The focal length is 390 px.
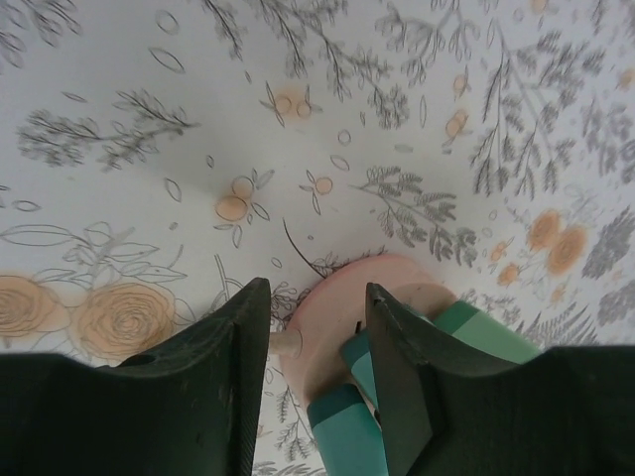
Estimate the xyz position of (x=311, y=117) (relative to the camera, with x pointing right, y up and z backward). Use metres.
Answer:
(-0.001, 0.050, -0.160)

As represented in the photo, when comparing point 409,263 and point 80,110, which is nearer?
point 80,110

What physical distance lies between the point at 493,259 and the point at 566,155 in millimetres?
78

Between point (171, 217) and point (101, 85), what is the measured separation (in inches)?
2.02

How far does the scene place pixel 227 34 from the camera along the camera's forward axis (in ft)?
0.441

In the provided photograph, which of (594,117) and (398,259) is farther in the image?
(594,117)

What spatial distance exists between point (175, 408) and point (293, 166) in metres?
0.126

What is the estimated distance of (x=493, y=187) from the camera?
0.224 meters

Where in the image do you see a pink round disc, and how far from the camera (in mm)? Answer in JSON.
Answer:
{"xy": [342, 302], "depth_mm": 183}

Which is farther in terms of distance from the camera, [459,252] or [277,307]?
[459,252]

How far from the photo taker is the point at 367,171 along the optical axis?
183mm

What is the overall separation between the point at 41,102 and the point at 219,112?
5.6 cm

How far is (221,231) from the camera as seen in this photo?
0.539 feet

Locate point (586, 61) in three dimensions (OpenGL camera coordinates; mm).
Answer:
(152, 98, -214)

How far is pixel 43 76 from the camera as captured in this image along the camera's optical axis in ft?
0.388

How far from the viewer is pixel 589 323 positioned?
1.167 feet

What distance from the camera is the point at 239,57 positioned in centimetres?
13.9

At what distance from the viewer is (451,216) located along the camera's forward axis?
21.9 centimetres
